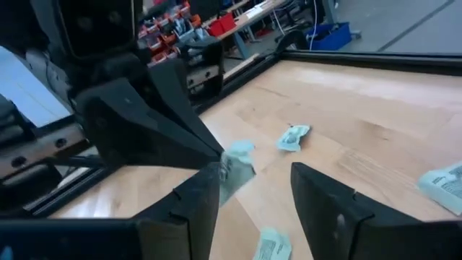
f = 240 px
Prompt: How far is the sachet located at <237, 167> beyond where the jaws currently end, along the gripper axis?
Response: 0.8 centimeters

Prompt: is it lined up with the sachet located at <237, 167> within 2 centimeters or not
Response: Yep

